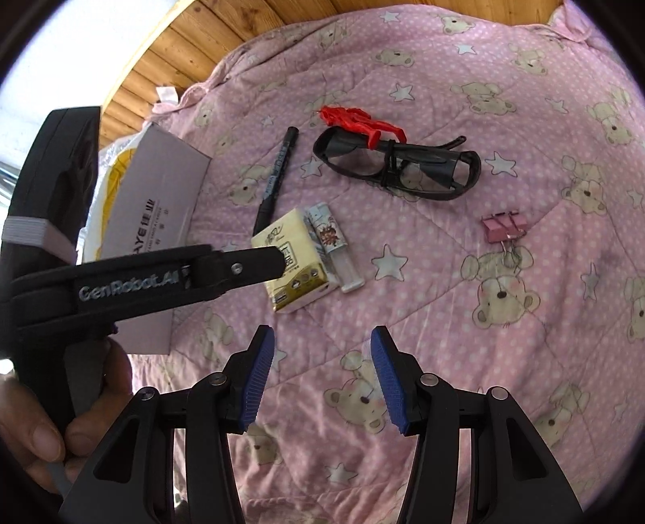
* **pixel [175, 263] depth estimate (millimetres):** 71
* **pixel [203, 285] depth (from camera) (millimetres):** 77
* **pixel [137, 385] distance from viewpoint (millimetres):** 332
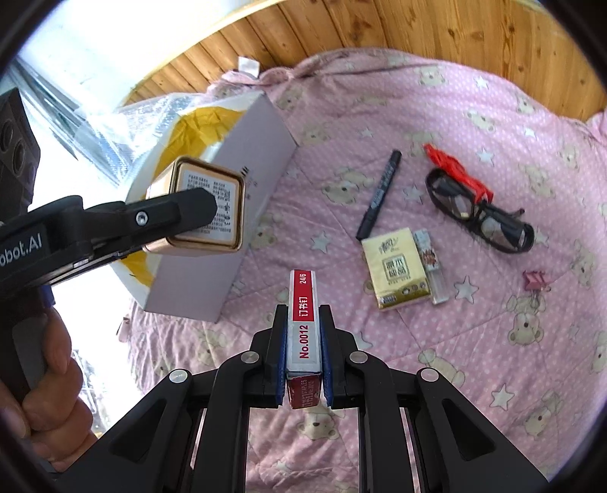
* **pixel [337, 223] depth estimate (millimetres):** 283
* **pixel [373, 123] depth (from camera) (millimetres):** 312
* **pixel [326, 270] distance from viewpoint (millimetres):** 267
